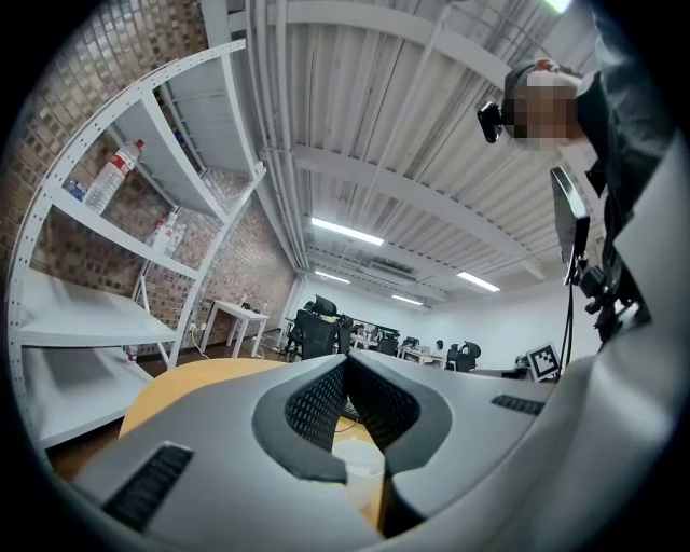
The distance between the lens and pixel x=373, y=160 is 1.68 m.
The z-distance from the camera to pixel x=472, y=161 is 1.24 m.
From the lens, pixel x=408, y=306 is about 4.54 m away.
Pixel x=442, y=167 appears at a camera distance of 1.47 m.
